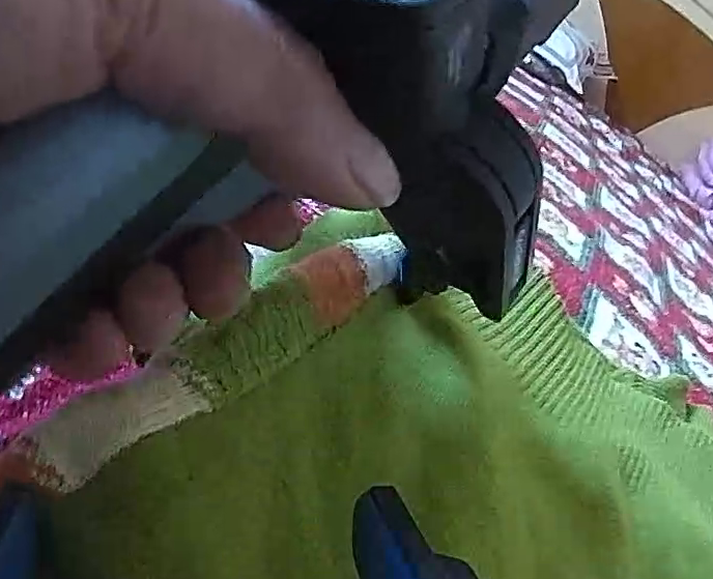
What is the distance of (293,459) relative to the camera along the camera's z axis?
14.5 cm

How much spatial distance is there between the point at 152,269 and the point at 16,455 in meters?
0.047

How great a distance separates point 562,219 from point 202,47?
1.478 ft

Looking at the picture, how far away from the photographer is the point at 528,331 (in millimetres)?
259

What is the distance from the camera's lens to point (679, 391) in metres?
0.308

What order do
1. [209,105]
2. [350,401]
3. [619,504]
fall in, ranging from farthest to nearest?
[619,504]
[350,401]
[209,105]

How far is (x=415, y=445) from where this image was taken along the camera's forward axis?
174 millimetres

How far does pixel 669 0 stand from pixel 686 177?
0.473 meters

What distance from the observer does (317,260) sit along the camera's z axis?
19.1 centimetres

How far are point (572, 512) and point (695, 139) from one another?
5.311 feet

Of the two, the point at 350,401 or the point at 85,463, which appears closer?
the point at 85,463

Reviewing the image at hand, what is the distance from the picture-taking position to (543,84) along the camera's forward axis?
1.210m

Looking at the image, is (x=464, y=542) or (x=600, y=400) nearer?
(x=464, y=542)

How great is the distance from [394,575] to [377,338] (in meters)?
0.105

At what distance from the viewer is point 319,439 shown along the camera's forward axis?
154 millimetres

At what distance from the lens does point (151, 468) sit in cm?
12.2

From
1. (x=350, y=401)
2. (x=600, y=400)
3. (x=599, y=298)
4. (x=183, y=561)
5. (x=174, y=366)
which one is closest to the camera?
(x=183, y=561)

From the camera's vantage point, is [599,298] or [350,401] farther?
[599,298]

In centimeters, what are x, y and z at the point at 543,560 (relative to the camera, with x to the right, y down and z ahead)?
(5.8, 7.6, 16.9)

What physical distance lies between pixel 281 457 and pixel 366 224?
0.116m

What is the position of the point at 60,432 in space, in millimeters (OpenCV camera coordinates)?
(-59, 29, 116)

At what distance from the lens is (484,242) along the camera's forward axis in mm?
148

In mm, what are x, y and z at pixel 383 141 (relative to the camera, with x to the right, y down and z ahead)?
(5, -22, 96)
